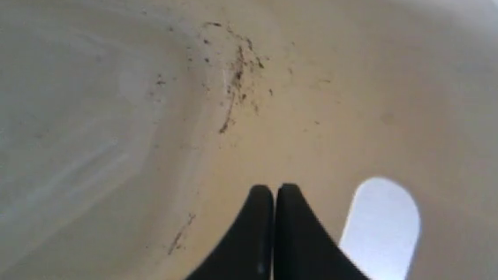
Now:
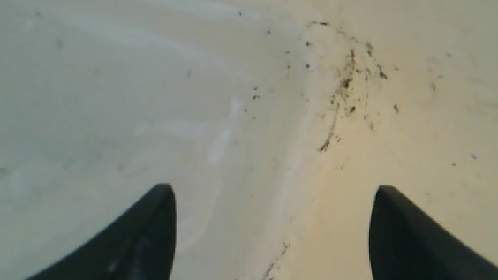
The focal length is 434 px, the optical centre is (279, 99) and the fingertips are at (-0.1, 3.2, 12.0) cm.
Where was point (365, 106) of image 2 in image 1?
[252, 93]
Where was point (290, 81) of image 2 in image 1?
[192, 73]
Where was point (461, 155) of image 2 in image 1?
[309, 123]
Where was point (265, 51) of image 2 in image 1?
[169, 46]
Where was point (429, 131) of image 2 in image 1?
[291, 106]
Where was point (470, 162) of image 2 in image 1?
[315, 127]
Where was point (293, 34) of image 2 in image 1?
[192, 32]
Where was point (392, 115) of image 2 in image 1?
[269, 98]
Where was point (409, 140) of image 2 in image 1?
[279, 115]
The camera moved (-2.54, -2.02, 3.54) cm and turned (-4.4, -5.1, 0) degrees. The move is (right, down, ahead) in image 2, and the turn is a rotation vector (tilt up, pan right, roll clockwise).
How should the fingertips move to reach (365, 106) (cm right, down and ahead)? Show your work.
In image 1: (252, 93)
Lens distortion: small
With the camera's turn undone = (252, 93) rotated by (4.4, 5.1, 0) degrees = (291, 60)
Shift in x = 291 − 365 = -74 px
Pixels from centre = 291 − 279 = 12 px
Depth = (focal length × move right − pixels from centre × move ahead) ÷ shift = (434 × (-2.54) − 12 × 3.54) ÷ (-74) = (-1102.36 − 42.48) ÷ (-74) = -1144.84 ÷ (-74) = 15.5 cm
Right of the camera = (x − centre x) × depth ÷ focal length = (365 − 279) × 15.5 ÷ 434 = 3.1 cm
Down from the camera = (y − centre y) × depth ÷ focal length = (106 − 99) × 15.5 ÷ 434 = 0.2 cm
From the fingertips = (right, down, depth) − fingertips = (3.1, 0.2, 15.5) − (-0.1, 3.2, 12.0) = (3.2, -3.0, 3.5) cm
If I closed now, would that point be between the fingertips? no
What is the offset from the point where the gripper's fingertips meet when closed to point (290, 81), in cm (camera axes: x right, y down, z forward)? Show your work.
In image 1: (192, 73)
Lens distortion: small
With the camera's turn undone = (192, 73) rotated by (4.4, 5.1, 0) degrees = (231, 40)
Shift in x = 231 − 290 = -59 px
Pixels from centre = 231 − 279 = -48 px
Depth = (focal length × move right − pixels from centre × move ahead) ÷ shift = (434 × (-2.54) − (-48) × 3.54) ÷ (-59) = (-1102.36 − (-169.92)) ÷ (-59) = -932.44 ÷ (-59) = 15.8 cm
Right of the camera = (x − centre x) × depth ÷ focal length = (290 − 279) × 15.8 ÷ 434 = 0.4 cm
Down from the camera = (y − centre y) × depth ÷ focal length = (81 − 99) × 15.8 ÷ 434 = -0.7 cm
From the fingertips = (right, down, depth) − fingertips = (0.4, -0.7, 15.8) − (-0.1, 3.2, 12.0) = (0.5, -3.9, 3.8) cm
If I closed now, would that point be between the fingertips? no
